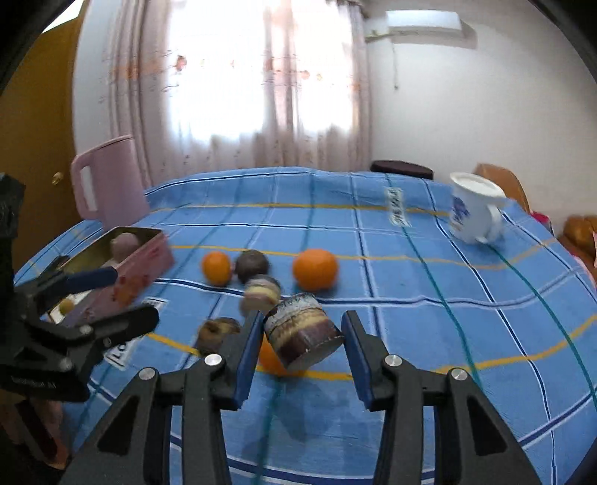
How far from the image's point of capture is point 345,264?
26.2 cm

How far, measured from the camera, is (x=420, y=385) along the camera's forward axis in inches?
2.33

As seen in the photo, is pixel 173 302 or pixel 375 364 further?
pixel 173 302

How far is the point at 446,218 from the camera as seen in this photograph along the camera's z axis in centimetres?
36.3

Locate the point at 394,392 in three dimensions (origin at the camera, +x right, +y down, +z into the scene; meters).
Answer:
(0.030, 0.044, 0.061)

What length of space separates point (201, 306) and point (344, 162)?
211.8 centimetres

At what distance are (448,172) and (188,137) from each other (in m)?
2.289

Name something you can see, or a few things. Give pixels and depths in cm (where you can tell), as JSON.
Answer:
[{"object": "cut purple-brown chunk", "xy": [304, 330], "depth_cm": 9.9}, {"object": "pink jug", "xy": [108, 185]}, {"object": "white mug", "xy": [472, 210], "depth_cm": 27.3}]

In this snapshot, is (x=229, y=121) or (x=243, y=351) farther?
(x=229, y=121)

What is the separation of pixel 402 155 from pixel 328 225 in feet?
7.591

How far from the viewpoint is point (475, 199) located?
260 mm

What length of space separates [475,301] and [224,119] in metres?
1.399

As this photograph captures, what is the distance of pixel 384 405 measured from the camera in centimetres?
6.2

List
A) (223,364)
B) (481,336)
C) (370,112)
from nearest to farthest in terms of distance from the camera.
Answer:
(223,364) < (481,336) < (370,112)

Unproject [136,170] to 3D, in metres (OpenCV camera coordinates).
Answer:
(-0.397, -0.209, 0.419)

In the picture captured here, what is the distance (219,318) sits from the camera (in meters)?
0.171

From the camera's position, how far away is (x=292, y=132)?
4.812ft

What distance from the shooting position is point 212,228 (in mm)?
365
